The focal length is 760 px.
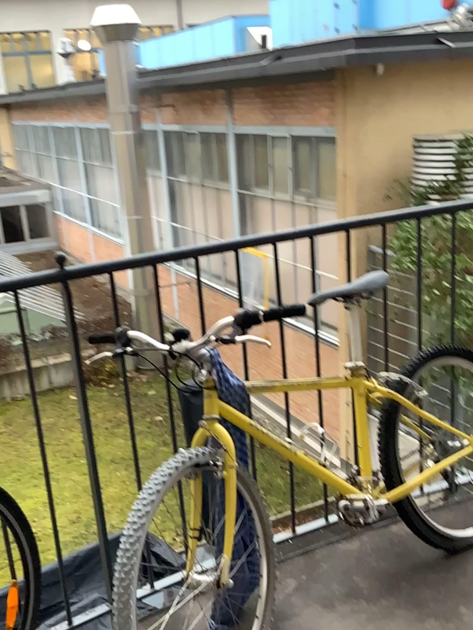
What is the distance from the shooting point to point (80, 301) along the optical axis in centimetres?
193

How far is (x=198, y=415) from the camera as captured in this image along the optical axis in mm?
1966

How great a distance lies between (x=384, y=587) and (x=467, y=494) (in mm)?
569

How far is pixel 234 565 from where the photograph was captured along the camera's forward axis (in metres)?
2.02

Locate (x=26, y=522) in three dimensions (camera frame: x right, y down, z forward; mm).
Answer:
(-533, 529, 1894)

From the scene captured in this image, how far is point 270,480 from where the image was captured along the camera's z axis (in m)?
2.12

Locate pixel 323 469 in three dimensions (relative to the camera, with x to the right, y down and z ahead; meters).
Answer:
(0.24, 0.43, 2.09)

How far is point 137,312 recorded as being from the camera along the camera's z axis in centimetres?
200

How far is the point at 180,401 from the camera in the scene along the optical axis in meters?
2.00

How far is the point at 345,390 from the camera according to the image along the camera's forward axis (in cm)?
220

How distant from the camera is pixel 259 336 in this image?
2.07 m

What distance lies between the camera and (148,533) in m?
2.27

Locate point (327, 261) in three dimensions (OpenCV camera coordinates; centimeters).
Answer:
(27, -16, 230)

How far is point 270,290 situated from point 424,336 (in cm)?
54

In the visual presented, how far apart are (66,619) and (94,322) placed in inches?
31.2
